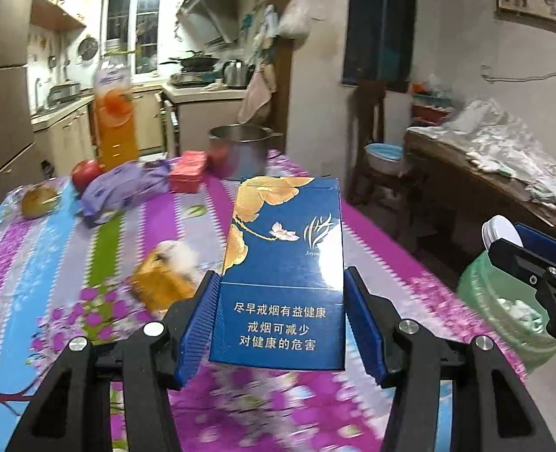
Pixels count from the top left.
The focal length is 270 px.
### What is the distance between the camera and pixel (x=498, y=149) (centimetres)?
81.8 centimetres.

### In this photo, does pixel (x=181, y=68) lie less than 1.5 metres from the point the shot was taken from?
No.

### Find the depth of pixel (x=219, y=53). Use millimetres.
2105 millimetres.

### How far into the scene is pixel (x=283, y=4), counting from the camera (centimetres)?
106.8 centimetres.

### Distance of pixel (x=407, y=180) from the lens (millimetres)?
1327 millimetres.

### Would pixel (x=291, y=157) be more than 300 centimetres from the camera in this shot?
No.

